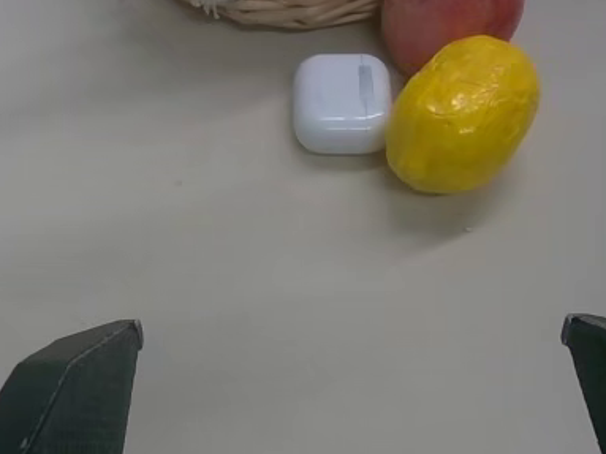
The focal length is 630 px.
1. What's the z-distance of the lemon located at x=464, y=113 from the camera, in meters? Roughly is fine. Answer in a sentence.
Relative to the camera, the lemon located at x=464, y=113 sits at a depth of 0.23m.
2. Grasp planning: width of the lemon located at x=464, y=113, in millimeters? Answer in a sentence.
A grasp on the lemon located at x=464, y=113 requires a jaw opening of about 49mm.
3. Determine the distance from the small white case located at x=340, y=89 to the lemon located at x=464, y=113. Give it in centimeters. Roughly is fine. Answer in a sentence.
The direct distance between the small white case located at x=340, y=89 and the lemon located at x=464, y=113 works out to 7cm.
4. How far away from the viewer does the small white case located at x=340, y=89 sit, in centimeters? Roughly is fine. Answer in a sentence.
Seen from the camera, the small white case located at x=340, y=89 lies at a depth of 28cm.
